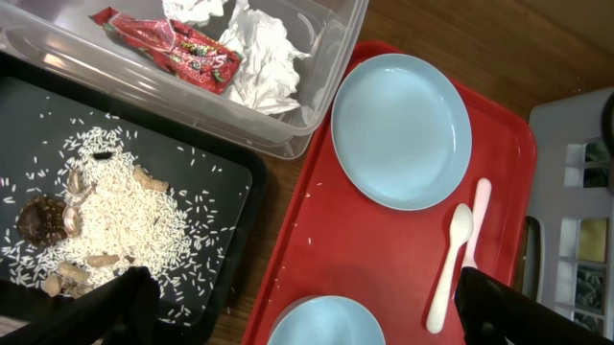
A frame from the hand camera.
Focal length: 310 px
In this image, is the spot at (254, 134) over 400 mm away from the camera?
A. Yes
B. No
B
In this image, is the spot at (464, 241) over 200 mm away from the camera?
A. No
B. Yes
B
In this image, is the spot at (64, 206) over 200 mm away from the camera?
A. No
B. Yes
B
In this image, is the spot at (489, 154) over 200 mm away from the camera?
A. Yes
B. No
A
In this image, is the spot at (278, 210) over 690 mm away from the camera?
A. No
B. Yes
A
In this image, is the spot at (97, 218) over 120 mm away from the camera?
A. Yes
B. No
A
